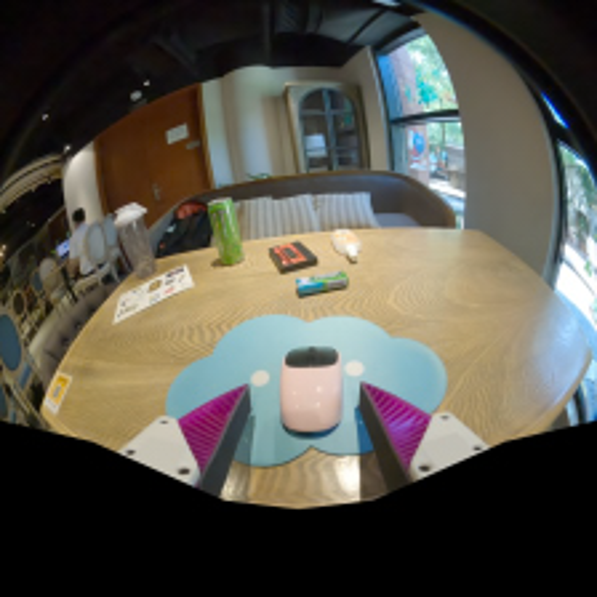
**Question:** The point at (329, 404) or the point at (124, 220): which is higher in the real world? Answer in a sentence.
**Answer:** It's the point at (124, 220).

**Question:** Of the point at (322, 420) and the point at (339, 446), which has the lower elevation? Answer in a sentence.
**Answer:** It's the point at (339, 446).

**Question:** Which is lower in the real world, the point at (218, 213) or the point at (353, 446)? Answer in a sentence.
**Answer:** It's the point at (353, 446).

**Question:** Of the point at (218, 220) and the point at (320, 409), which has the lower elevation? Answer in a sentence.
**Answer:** It's the point at (320, 409).

